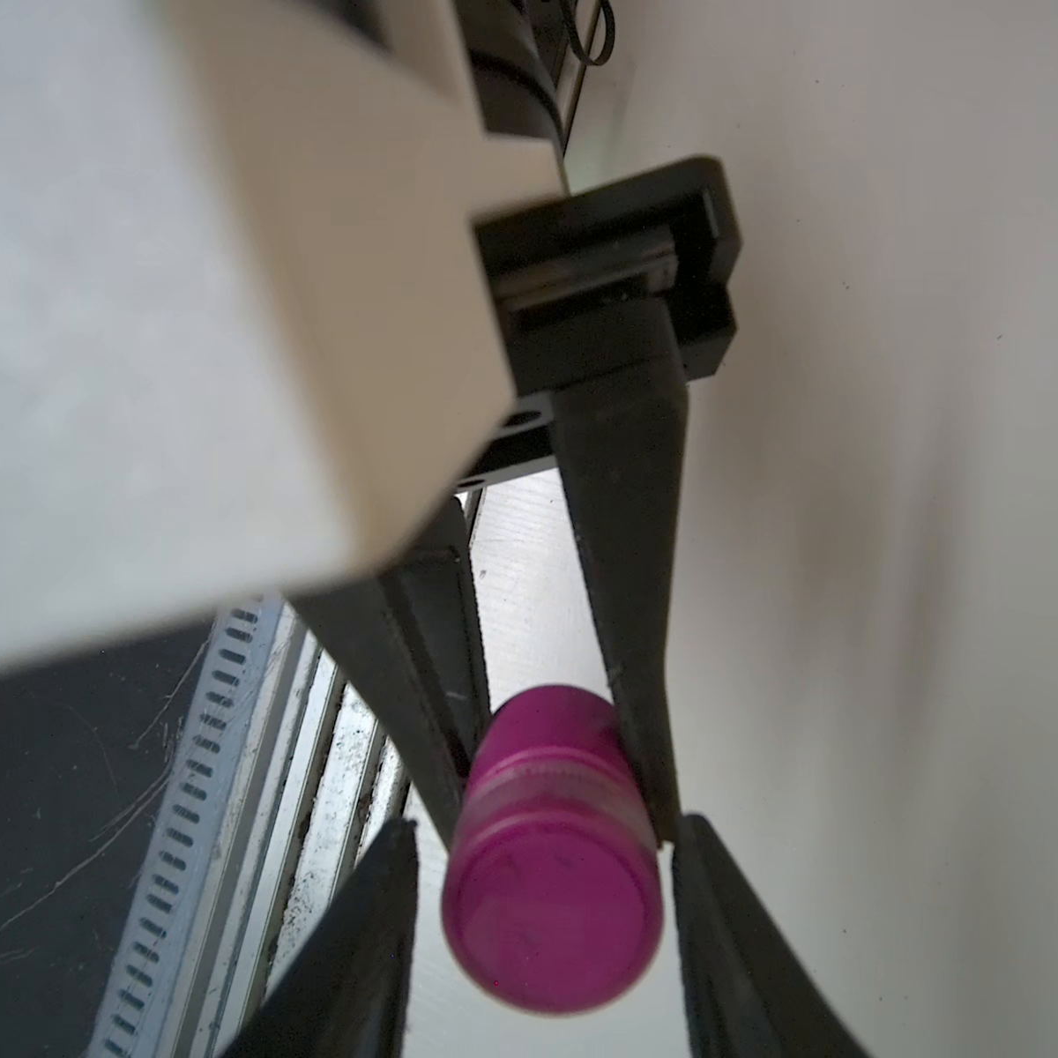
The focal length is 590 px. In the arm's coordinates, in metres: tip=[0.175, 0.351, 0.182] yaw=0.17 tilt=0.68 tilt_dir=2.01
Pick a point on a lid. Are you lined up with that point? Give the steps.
Lid: pixel (554, 916)
Going straight down, the gripper lands at: (536, 860)
Offset right in the picture ≈ 0.004 m
Offset up in the picture ≈ -0.005 m
Picture right, in the arm's axes = (cos(yaw), sin(yaw)) = (cos(0.17), sin(0.17)) = (0.986, 0.169)
Picture up, in the arm's axes = (-sin(yaw), cos(yaw)) = (-0.169, 0.986)
Move = offset right * picture right + offset up * picture up = 0.004 * (0.986, 0.169) + (-0.005) * (-0.169, 0.986) = (0.005, -0.004) m
Goal = tip + move = (0.175, 0.351) + (0.005, -0.004) = (0.180, 0.347) m
Distance to move = sqrt(0.005^2 + (-0.004)^2) = 0.006 m
Lined up (within 0.02 m)? 0.006 < 0.02, so yes
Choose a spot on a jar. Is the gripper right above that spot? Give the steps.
Jar: pixel (546, 733)
Going straight down, the gripper lands at: (536, 860)
Offset right in the picture ≈ 0.001 m
Offset up in the picture ≈ 0.018 m
Picture right, in the arm's axes = (cos(yaw), sin(yaw)) = (cos(0.17), sin(0.17)) = (0.986, 0.169)
Picture up, in the arm's axes = (-sin(yaw), cos(yaw)) = (-0.169, 0.986)
Move = offset right * picture right + offset up * picture up = 0.001 * (0.986, 0.169) + 0.018 * (-0.169, 0.986) = (-0.002, 0.018) m
Goal = tip + move = (0.175, 0.351) + (-0.002, 0.018) = (0.173, 0.369) m
Distance to move = sqrt((-0.002)^2 + 0.018^2) = 0.018 m
Lined up (within 0.02 m)? 0.018 < 0.02, so yes
